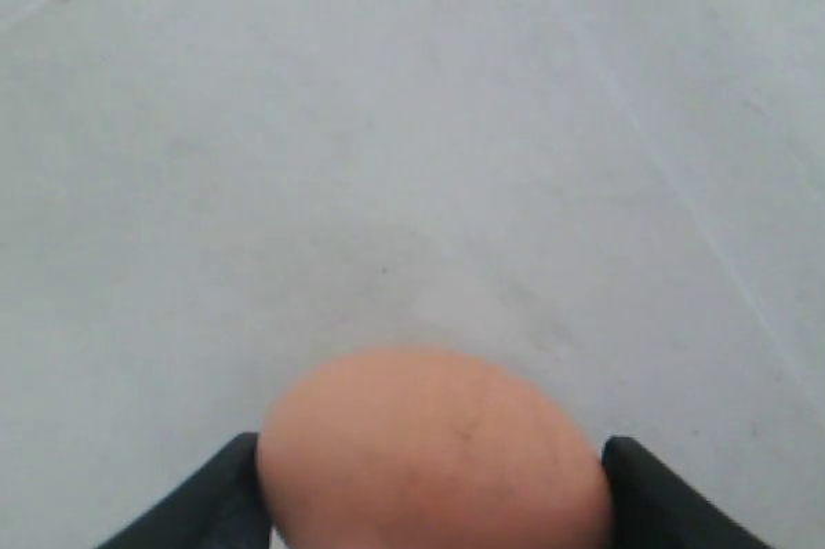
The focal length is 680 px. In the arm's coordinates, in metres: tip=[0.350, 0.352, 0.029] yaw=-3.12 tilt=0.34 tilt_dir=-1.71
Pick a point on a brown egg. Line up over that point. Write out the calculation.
Brown egg: at (428, 482)
Spot straight below the gripper: (436, 483)
Error right in the picture ~ -0.004 m
Error up in the picture ~ 0.008 m
Picture right, in the arm's axes = (cos(yaw), sin(yaw)) = (cos(-3.12), sin(-3.12)) = (-1.000, -0.022)
Picture up, in the arm's axes = (-sin(yaw), cos(yaw)) = (0.022, -1.000)
Move = error right * picture right + error up * picture up = -0.004 * (-1.000, -0.022) + 0.008 * (0.022, -1.000) = (0.004, -0.008) m
Goal = tip + move = (0.350, 0.352) + (0.004, -0.008) = (0.354, 0.344) m
Distance to move = sqrt(0.004**2 + (-0.008)**2) = 0.009 m
Lined up already (within 0.02 m)? 0.009 < 0.02, so yes
